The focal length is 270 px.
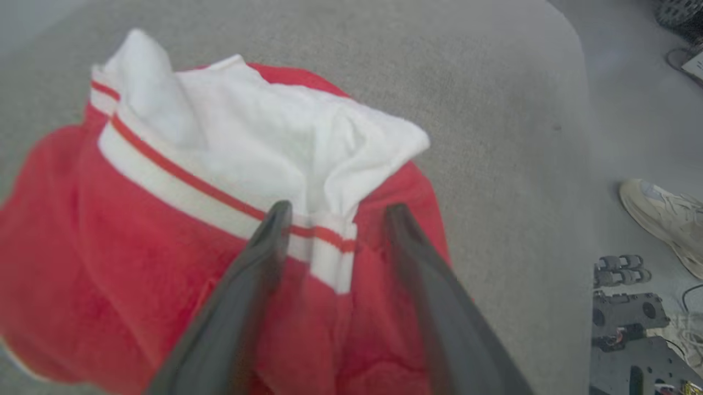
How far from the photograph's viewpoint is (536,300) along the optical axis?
172mm

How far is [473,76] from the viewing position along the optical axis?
0.26 meters

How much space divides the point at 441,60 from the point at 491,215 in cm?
16.3

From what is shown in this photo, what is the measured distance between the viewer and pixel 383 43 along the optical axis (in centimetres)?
25.6

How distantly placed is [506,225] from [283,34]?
0.24 meters

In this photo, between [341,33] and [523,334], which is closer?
[523,334]

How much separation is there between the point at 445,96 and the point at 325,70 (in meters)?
0.11

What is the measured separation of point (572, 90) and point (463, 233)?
245 mm

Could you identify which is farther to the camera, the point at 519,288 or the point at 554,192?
the point at 554,192

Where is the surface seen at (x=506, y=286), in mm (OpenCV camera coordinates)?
(101, 62, 170)

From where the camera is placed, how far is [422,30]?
28.1 cm

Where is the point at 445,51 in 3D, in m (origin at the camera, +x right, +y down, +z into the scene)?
(0.099, -0.142, 0.271)

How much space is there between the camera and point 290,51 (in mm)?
229

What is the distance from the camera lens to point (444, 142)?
211 millimetres

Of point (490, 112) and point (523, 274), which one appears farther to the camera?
point (490, 112)

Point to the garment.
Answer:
[138, 247]

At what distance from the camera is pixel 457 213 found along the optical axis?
0.18 metres

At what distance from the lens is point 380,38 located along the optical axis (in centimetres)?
25.9
